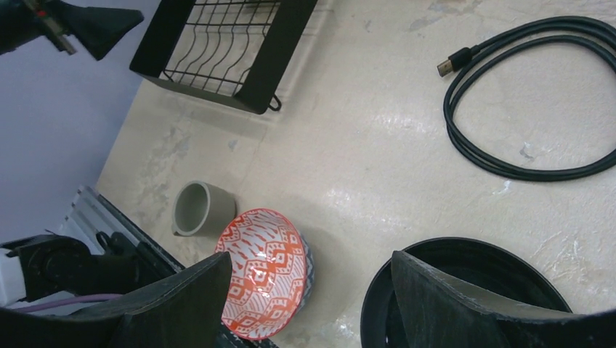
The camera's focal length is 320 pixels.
Suppose two copies of the cup slid sideways at the same speed in opposite directions. Which way, left or right, is the one that exits the photo last going?
Answer: Right.
Would a small move of the gripper to the camera's left take it farther from the cup?
Answer: No.
